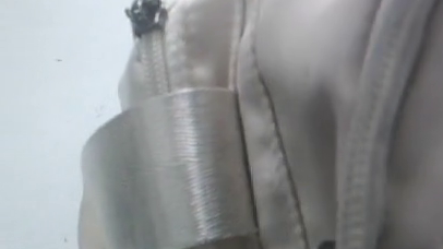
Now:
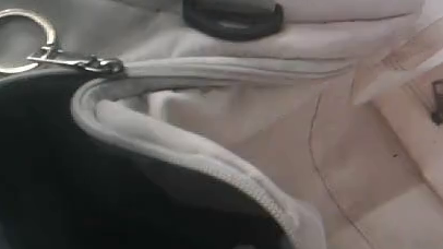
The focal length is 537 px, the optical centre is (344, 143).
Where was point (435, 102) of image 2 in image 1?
out of view
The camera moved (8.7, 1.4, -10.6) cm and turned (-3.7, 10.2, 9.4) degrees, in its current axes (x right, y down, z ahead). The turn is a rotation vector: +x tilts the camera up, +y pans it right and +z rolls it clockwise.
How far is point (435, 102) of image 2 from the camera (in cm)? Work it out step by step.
In image 1: out of view, so can't triangulate
Depth by eye: about 42.5 cm
